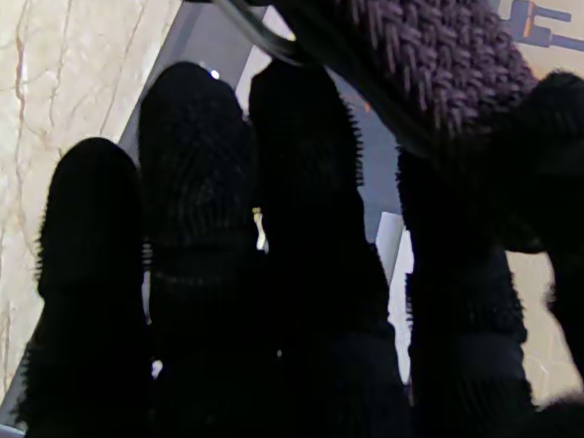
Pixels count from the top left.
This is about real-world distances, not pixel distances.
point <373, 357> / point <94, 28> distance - 0.378 m
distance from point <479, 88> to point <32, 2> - 0.316 m
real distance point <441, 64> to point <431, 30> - 0.006 m
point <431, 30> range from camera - 0.084 m
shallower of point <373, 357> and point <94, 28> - point <373, 357>
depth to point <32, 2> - 0.322 m
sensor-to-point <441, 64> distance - 0.085 m
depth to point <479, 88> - 0.088 m
